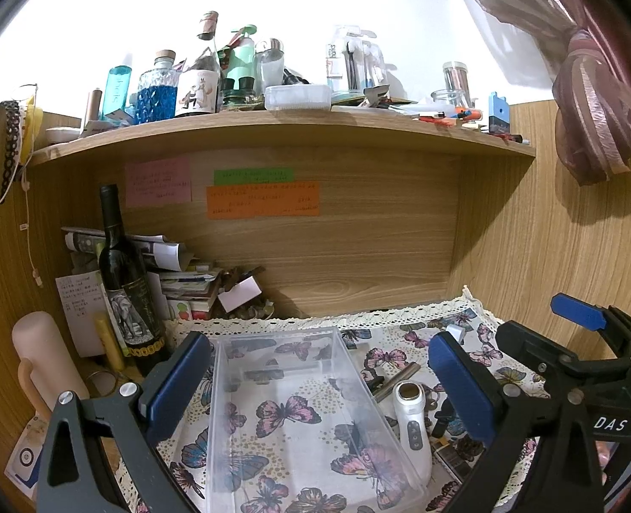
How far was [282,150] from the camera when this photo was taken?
43.9cm

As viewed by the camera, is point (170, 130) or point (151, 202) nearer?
point (170, 130)

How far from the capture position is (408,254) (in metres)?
0.541

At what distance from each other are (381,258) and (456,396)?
18.44 inches

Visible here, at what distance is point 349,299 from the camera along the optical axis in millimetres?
549

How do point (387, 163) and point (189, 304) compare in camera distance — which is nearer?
point (189, 304)

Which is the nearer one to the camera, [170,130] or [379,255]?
[170,130]

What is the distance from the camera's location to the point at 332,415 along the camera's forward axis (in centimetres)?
28.1

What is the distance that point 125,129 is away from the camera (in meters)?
0.201

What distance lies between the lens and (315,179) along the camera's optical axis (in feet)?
1.529

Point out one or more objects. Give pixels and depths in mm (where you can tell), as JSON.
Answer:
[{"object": "dark wine bottle", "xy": [127, 282], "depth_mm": 278}, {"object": "clear empty plastic box", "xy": [302, 415]}, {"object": "pink cylinder", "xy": [47, 367]}]

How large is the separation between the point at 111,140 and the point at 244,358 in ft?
1.060

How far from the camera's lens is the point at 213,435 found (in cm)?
17.7

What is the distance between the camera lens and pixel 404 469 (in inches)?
6.10

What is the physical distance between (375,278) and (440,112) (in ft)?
1.182

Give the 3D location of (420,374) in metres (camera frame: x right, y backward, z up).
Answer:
(0.160, -0.347, -0.179)

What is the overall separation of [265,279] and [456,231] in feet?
1.420

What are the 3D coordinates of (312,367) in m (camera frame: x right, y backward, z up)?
(-0.005, -0.368, -0.166)
